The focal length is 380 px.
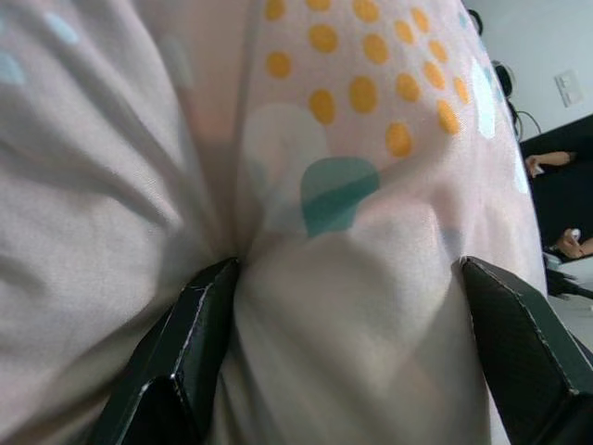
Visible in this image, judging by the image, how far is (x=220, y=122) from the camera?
0.305 feet

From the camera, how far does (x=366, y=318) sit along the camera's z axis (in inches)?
3.23

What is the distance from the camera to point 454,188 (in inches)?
3.79

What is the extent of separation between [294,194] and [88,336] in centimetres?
5.4

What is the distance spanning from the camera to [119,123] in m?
0.078

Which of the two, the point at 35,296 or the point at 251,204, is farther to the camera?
the point at 251,204

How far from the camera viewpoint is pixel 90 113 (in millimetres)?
74

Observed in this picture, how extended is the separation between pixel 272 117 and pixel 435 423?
0.252 feet

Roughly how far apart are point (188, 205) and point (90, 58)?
3.7 centimetres

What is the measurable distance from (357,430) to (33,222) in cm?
7.6

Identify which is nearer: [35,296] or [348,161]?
[35,296]

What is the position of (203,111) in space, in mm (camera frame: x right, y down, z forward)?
(-24, -26, 92)

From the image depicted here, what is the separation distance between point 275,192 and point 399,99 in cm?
3.8

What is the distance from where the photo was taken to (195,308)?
0.080 meters

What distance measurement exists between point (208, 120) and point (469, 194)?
0.070 meters

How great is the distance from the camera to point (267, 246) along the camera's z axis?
9.8 cm

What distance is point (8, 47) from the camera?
69 millimetres

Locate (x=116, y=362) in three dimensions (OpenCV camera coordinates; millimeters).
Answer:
(-39, 30, 80)

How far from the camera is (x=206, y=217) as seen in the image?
98 mm

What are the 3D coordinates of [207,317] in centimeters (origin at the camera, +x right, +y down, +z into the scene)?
(-2.0, 2.1, 8.1)
